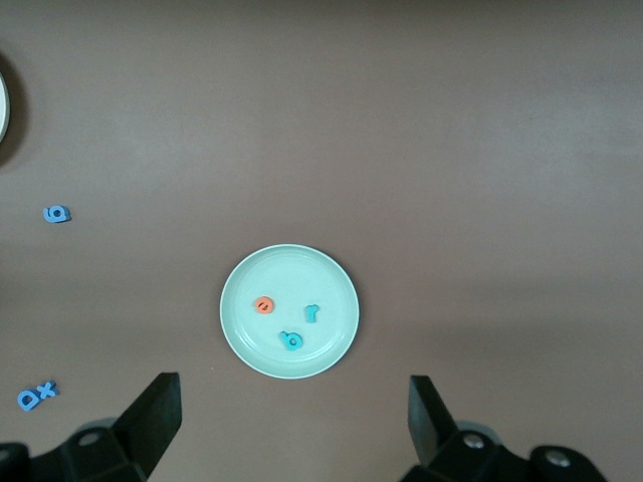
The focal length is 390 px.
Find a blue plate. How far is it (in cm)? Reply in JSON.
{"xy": [295, 340], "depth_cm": 57.1}
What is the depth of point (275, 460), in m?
0.605
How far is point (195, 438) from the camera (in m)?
0.608
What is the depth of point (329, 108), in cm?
54.0
